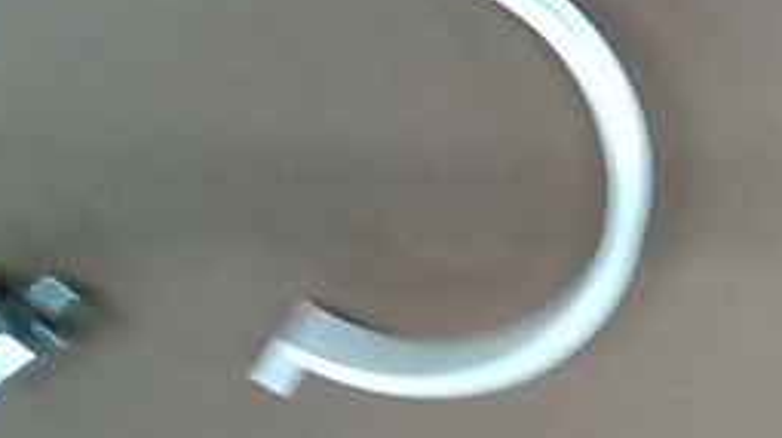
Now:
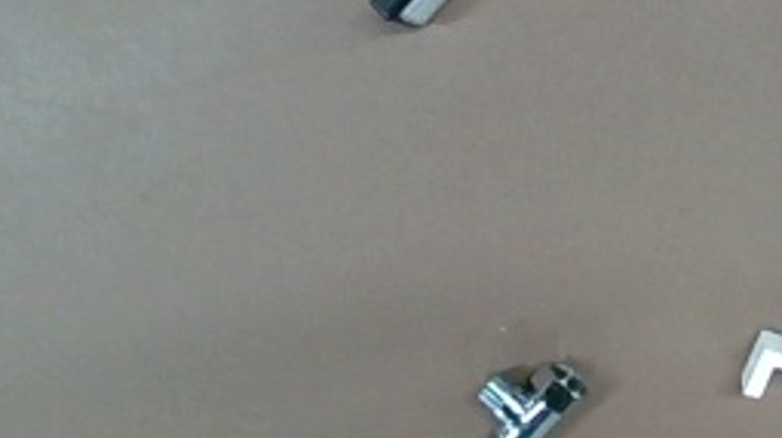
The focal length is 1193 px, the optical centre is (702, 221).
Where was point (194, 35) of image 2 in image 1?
out of view
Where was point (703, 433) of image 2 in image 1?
[227, 405]
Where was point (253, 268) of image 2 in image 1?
out of view
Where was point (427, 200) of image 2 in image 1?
out of view
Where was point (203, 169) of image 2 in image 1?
out of view
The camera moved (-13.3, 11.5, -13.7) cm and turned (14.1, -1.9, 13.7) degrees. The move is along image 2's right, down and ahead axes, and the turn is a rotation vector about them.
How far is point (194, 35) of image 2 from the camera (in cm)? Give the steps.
Same point in image 1: out of view, so can't triangulate
Estimated depth ≈ 53.6 cm
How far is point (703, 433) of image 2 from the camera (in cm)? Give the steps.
Same point in image 1: (227, 405)
Lens distortion: small
Without the rotation = (227, 405) rotated by (-14.1, 1.9, -13.7) degrees = (332, 832)
Shift in y = 832 − 433 = 399 px
Pixels from centre = 832 − 221 = 611 px
Depth = (focal length × move down − pixels from centre × move ahead) / shift = (1193 × 11.5 − 611 × (-13.7)) / 399 = (13719.5 − (-8370.7)) / 399 = 22090.2 / 399 = 55.4 cm
